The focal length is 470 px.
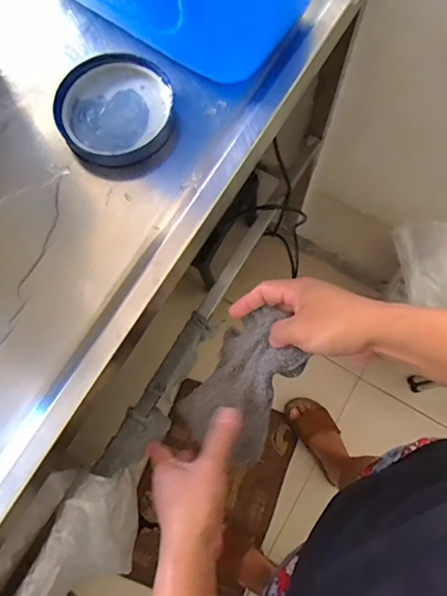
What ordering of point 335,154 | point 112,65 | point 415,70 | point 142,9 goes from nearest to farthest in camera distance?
point 142,9
point 112,65
point 415,70
point 335,154

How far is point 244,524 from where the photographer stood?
116.7 cm

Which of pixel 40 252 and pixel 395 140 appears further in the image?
pixel 395 140

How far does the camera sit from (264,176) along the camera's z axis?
118.8cm

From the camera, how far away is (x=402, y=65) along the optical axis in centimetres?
70.8

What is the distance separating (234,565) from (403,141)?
1.026 m

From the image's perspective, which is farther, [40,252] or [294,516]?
[294,516]

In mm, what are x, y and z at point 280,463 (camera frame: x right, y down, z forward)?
(150, 436, 1231)

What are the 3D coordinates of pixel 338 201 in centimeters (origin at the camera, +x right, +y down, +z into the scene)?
(27.8, -23.4, 113.3)

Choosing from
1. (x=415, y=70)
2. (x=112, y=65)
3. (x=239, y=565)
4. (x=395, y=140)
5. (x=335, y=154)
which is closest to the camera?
(x=112, y=65)

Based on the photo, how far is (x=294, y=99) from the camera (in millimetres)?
503

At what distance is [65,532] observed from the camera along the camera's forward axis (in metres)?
0.741

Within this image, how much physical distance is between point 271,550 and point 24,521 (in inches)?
26.27

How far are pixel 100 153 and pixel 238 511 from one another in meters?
0.991

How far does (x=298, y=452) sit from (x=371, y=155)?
0.762m

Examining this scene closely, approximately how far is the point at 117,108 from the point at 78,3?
0.443ft

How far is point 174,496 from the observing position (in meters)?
0.395

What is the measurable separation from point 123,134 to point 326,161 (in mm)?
625

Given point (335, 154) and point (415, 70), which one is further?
point (335, 154)

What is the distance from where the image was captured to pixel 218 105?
500 millimetres

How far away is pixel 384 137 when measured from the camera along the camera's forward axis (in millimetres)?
854

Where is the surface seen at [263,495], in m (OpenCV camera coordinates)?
(0.103, 0.510, 1.204)

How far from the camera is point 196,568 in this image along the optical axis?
350 mm
